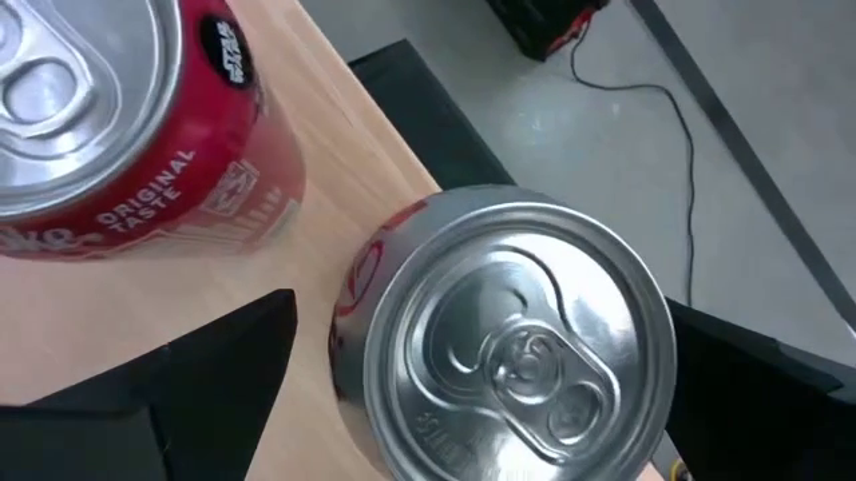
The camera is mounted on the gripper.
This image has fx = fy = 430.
In camera coordinates, the can located at 503,361 has a depth of 7.9 centimeters.
The TCP must translate sideways to align with the can located at 503,361, by 0.4 centimeters to the right.
